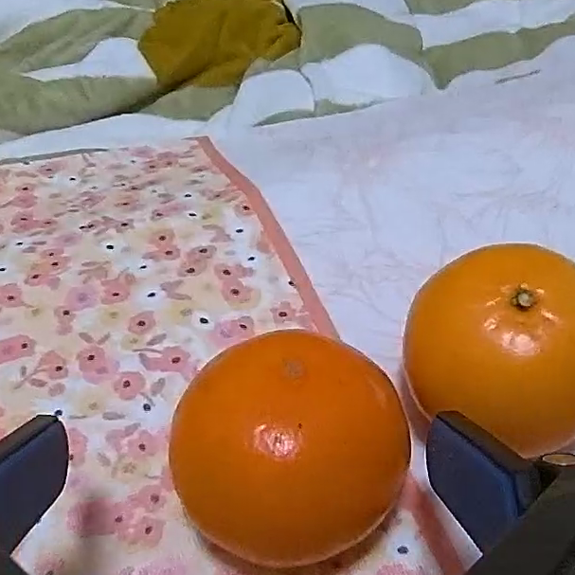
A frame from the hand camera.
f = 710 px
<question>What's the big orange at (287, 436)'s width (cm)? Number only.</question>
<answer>5.6</answer>
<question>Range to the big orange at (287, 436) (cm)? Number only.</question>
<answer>15.0</answer>
